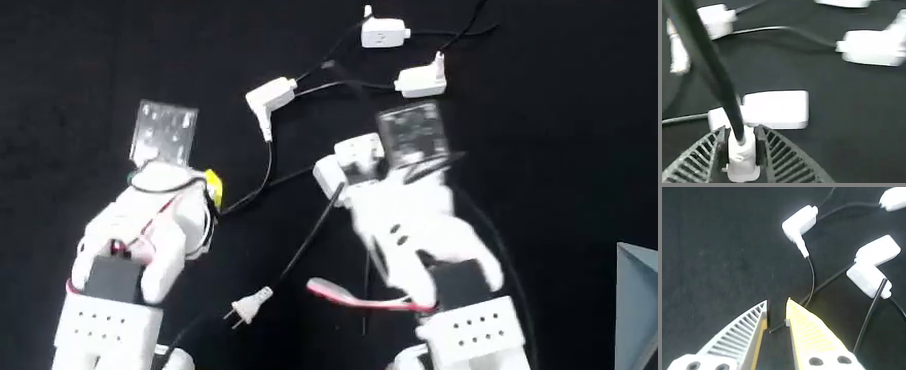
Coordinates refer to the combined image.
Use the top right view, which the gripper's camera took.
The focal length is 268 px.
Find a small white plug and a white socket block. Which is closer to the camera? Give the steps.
Small white plug: at (740, 159), depth ~ 12.2 cm
White socket block: at (774, 110), depth ~ 22.5 cm
Depths: 12.2 < 22.5
Closer to the camera: small white plug
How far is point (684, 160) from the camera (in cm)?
10.3
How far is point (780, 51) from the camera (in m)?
0.28
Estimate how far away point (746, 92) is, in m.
0.25
